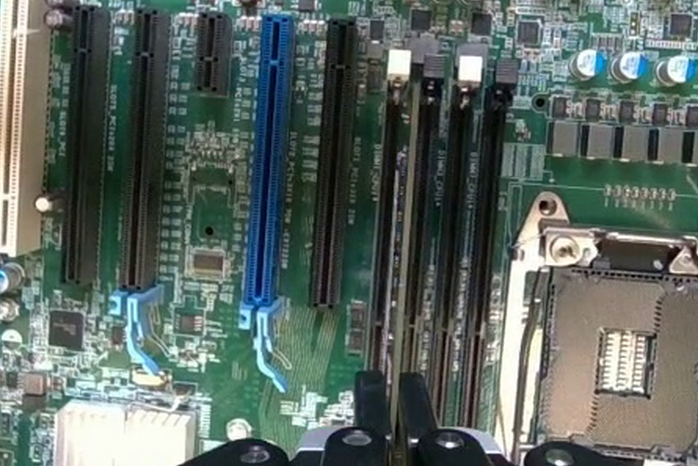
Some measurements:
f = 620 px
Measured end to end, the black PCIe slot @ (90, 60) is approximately 3 inches.
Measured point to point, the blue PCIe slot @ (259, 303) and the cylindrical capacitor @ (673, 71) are 6 inches apart.
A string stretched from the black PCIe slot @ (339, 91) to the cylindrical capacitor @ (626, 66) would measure 3 inches.
